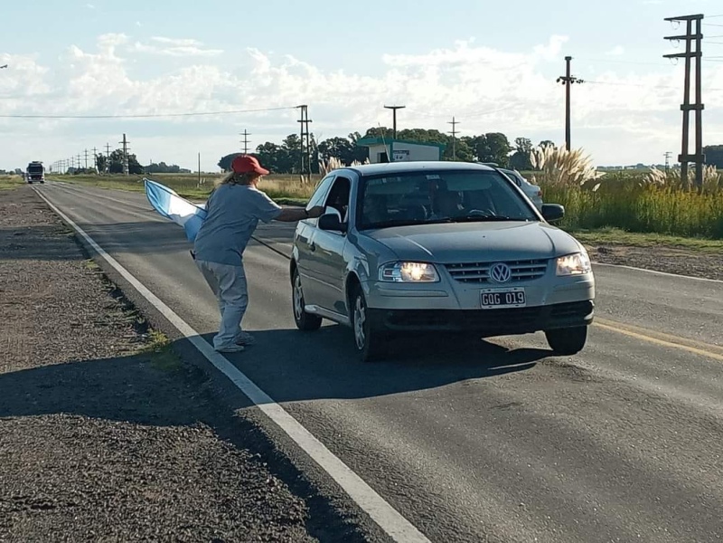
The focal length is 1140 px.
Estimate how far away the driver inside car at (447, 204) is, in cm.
1014.8
